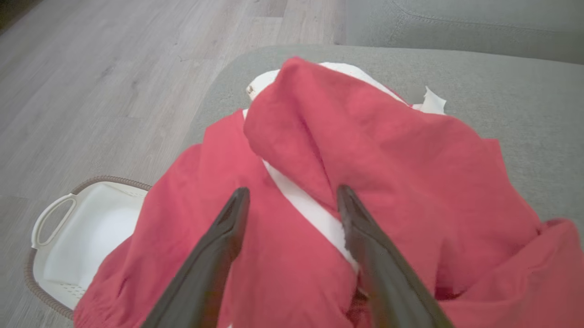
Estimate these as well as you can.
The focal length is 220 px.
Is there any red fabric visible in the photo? Yes, there is.
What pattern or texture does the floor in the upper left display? The floor displays a wood-grain pattern in greyish tones.
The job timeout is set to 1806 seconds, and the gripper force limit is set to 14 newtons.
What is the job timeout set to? The job timeout is set to 1806 seconds.
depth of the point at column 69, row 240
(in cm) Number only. 43.0
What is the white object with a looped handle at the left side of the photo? It is a basket.
